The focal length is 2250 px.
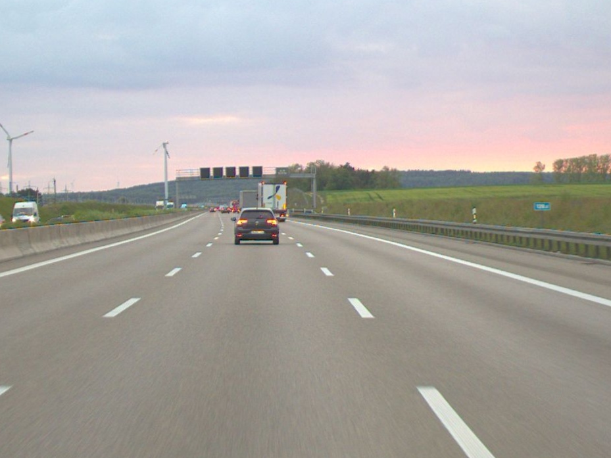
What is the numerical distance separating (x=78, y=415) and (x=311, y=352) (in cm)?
690

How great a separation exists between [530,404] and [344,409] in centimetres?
145

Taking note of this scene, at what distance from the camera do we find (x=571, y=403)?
56.1 feet

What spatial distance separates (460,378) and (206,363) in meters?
2.83

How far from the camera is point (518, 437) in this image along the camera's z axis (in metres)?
14.6

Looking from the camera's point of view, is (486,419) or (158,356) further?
(158,356)

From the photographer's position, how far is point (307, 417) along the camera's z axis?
15993mm

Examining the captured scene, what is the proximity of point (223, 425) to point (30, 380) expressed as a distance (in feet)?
12.4

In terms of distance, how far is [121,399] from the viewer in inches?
686

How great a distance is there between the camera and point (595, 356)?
22.2m

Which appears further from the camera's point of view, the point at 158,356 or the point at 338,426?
the point at 158,356

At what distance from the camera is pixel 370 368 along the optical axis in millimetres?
20480

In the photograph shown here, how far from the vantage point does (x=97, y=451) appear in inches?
547

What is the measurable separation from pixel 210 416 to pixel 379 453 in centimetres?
255

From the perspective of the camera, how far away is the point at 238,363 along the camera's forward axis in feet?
68.7

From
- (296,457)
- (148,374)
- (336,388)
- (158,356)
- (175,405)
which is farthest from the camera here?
(158,356)

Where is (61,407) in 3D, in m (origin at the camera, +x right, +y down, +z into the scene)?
(-1.80, 1.31, 16.64)

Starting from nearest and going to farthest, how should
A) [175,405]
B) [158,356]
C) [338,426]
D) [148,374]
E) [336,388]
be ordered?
[338,426] → [175,405] → [336,388] → [148,374] → [158,356]

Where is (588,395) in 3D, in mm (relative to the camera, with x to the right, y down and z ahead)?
(2238, 1315, 17857)

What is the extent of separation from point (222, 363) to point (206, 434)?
20.3 feet

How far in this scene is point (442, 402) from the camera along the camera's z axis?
17195 mm

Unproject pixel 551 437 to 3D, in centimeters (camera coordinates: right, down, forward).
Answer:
(159, 134, 1459)

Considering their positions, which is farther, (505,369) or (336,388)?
(505,369)
